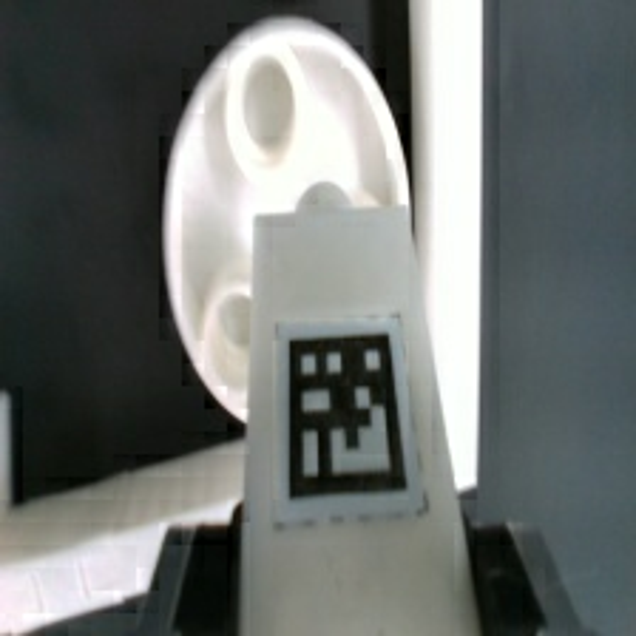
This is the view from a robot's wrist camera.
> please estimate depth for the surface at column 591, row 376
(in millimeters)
250
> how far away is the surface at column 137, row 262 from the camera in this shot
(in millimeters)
207
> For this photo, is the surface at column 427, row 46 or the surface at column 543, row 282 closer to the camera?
surface at column 427, row 46
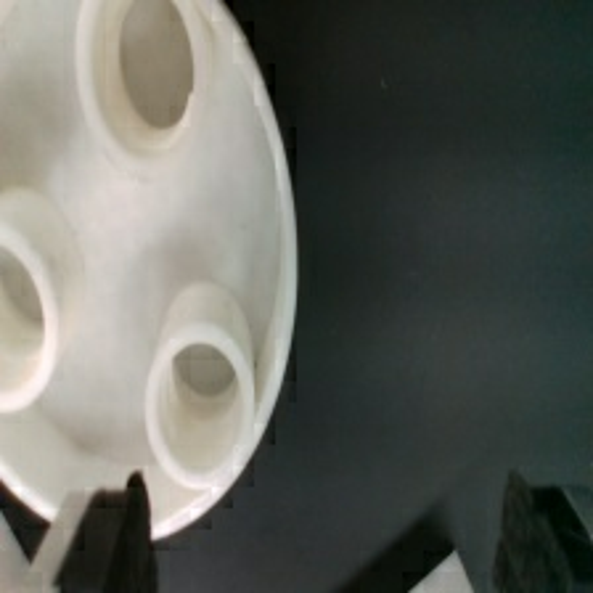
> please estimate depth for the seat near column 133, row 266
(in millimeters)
147
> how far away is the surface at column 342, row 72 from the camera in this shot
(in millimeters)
144
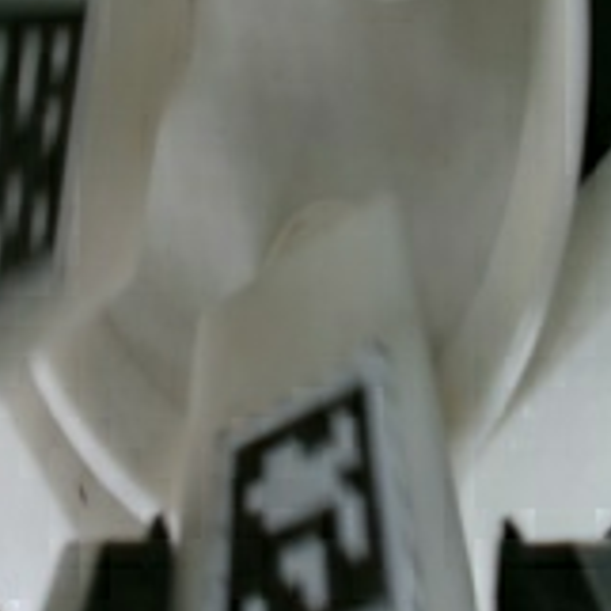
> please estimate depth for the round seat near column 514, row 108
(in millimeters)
109
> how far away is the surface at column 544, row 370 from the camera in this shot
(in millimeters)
105
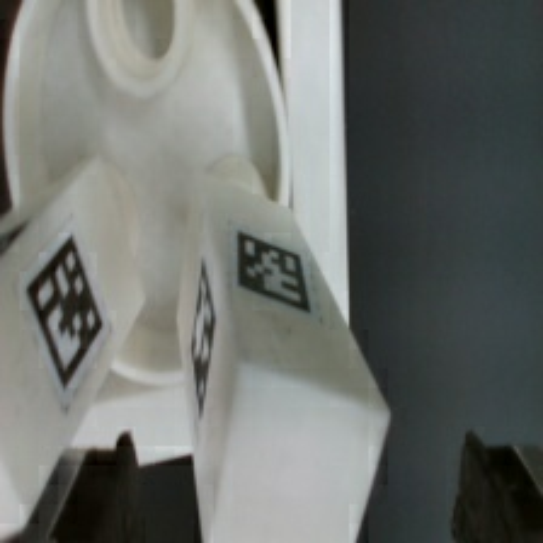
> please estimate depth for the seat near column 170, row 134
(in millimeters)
158
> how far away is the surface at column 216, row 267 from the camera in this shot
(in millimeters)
102
